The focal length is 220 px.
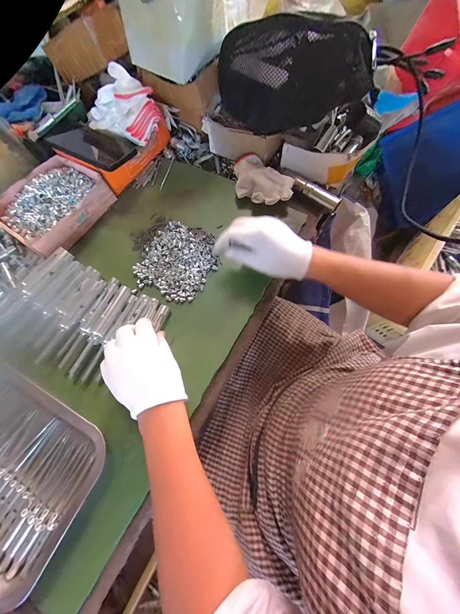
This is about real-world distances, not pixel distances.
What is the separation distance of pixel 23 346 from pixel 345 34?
25.02 inches

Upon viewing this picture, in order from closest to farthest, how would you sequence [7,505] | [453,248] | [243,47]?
1. [7,505]
2. [243,47]
3. [453,248]

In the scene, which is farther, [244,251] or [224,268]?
[224,268]

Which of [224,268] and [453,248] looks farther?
[453,248]

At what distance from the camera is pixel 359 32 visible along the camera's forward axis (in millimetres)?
312

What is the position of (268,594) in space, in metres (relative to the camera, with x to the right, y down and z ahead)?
(0.037, 0.274, 0.212)

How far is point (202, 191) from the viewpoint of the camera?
44.0cm

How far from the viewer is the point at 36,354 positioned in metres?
0.32

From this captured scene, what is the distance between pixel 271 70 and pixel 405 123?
524 mm

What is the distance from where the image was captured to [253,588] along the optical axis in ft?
0.70

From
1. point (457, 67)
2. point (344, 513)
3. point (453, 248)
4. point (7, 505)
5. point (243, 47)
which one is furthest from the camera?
point (453, 248)

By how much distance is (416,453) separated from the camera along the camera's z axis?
16.8cm

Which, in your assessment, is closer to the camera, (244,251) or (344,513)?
(344,513)

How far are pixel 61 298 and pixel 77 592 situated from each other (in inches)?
14.25

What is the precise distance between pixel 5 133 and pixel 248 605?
2.411 feet

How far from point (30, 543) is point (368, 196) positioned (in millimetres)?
1170

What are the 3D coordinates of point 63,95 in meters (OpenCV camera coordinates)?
(-0.337, -0.428, 0.449)

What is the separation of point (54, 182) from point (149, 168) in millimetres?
177

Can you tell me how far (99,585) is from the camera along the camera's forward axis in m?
0.26

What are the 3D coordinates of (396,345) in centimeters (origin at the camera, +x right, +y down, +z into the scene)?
(22.5, 5.2, 30.1)

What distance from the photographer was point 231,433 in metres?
0.44

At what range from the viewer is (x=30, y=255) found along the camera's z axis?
0.41m

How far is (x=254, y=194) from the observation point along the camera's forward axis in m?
0.40
